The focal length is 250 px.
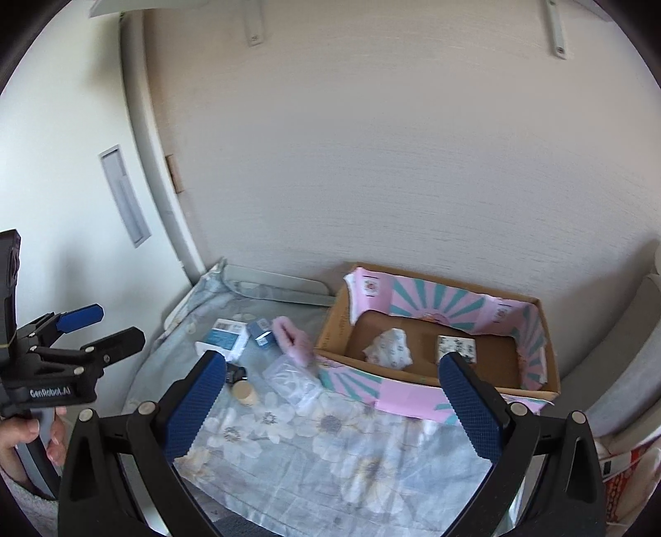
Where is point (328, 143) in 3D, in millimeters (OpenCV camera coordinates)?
(1, -183, 307)

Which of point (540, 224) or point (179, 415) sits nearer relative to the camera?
point (179, 415)

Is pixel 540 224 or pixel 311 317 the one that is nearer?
pixel 540 224

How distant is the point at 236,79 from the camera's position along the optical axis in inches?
10.14

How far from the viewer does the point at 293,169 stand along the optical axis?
0.338m

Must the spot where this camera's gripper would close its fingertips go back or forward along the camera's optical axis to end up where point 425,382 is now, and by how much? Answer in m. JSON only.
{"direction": "forward", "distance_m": 0.118}

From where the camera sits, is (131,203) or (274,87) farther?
(131,203)

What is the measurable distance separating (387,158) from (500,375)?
35.7cm

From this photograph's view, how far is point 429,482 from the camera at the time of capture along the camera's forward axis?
22.1cm

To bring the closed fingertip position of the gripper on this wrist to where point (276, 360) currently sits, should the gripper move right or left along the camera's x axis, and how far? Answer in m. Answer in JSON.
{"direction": "left", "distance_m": 0.077}

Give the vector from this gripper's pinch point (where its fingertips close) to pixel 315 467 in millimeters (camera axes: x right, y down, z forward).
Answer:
(-16, 200, 125)

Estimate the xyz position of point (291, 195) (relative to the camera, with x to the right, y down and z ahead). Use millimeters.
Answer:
(-54, -127, 364)

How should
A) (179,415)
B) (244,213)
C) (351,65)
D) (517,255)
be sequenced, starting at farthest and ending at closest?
(244,213) → (517,255) → (351,65) → (179,415)

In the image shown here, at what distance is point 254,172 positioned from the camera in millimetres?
349

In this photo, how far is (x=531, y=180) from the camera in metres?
0.233

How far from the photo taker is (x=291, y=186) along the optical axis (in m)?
0.356

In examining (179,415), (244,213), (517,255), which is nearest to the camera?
(179,415)

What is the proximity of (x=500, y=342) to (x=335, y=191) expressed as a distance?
36.6 centimetres

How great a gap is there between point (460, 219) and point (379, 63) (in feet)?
0.769

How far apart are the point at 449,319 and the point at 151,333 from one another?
55.3 centimetres

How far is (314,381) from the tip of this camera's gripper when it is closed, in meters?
0.240

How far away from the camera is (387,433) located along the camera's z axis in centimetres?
28.2

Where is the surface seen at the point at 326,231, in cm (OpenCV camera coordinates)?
(-0.1, -7.5, 39.1)

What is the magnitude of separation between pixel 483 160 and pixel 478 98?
0.273 ft

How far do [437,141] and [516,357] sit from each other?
353 mm

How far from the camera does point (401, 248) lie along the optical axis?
1.205 ft

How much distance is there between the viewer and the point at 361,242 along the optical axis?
1.262 feet
